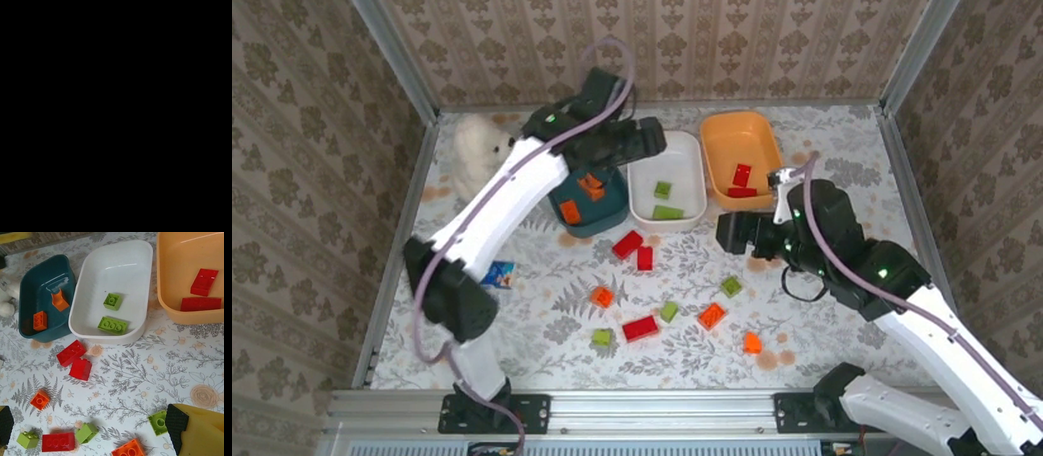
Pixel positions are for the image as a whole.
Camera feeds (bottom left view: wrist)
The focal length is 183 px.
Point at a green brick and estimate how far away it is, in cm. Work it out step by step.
Location: (86, 432)
Edge pixels: (77, 440), (93, 424)
Apparent size = √((93 - 77)² + (440 - 424)²) = 23 px
Real size ≈ 4.0 cm
Depth = focal length · real size / apparent size = 183 · 4.0 / 23 = 31.8 cm
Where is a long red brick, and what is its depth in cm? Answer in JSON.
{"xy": [58, 442], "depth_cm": 35.2}
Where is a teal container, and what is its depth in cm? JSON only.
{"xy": [30, 292], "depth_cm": 55.1}
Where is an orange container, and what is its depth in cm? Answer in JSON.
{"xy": [174, 283], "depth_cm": 39.2}
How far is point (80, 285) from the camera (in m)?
0.429
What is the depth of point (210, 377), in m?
0.305
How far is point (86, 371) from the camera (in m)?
0.389
